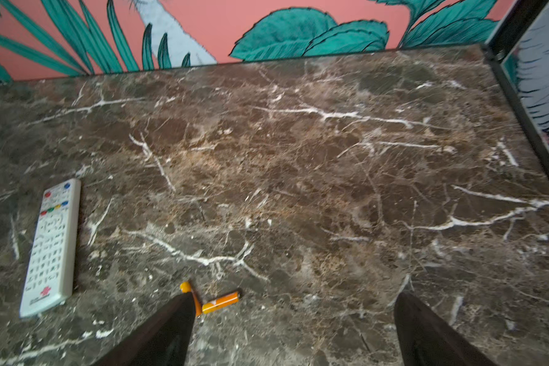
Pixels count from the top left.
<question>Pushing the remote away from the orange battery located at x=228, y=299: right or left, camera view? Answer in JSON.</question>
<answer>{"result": "left"}</answer>
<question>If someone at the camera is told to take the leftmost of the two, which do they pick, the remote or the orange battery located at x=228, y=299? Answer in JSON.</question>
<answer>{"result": "the remote"}</answer>
